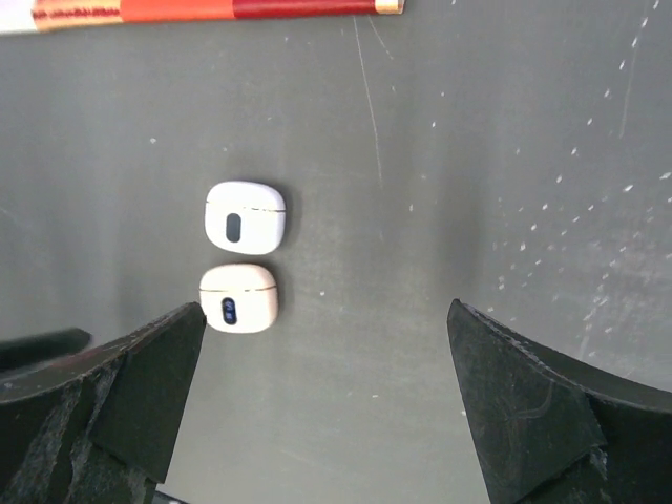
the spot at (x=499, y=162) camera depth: 220 millimeters
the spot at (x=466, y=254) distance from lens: 232 millimeters
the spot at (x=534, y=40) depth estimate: 207 millimeters
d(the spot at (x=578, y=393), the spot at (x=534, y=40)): 198 millimeters
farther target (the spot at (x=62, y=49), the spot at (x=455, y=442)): the spot at (x=62, y=49)
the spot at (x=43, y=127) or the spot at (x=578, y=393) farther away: the spot at (x=43, y=127)
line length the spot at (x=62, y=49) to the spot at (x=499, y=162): 339 millimeters
